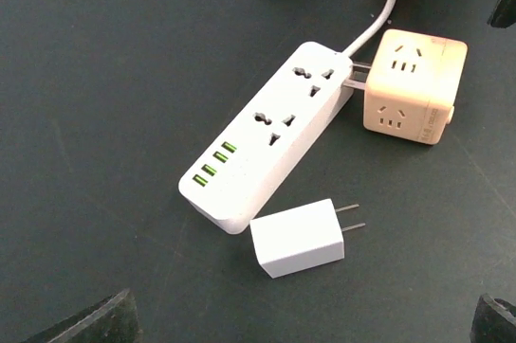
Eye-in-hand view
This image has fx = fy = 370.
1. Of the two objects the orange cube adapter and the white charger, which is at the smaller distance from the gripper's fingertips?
white charger
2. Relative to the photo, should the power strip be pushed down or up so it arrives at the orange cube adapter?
up
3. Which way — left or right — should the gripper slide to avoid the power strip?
right
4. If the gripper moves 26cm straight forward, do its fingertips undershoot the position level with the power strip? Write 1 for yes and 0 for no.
0
